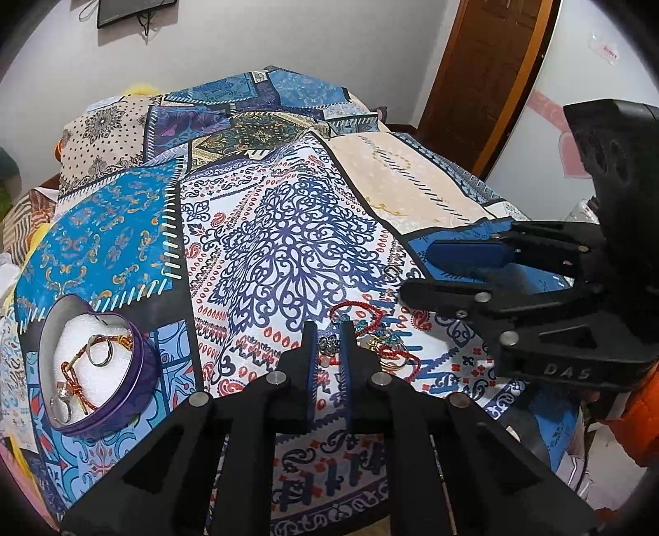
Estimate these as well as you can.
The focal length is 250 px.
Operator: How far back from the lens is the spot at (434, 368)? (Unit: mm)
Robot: 114 millimetres.
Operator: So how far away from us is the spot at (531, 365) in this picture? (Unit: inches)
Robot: 2.4 inches.
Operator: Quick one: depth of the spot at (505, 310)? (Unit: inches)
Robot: 3.2 inches.
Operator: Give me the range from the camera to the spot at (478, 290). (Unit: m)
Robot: 0.099 metres.
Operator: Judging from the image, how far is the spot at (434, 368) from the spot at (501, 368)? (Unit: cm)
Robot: 4.9 centimetres.
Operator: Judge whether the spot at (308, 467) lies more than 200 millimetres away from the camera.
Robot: No.
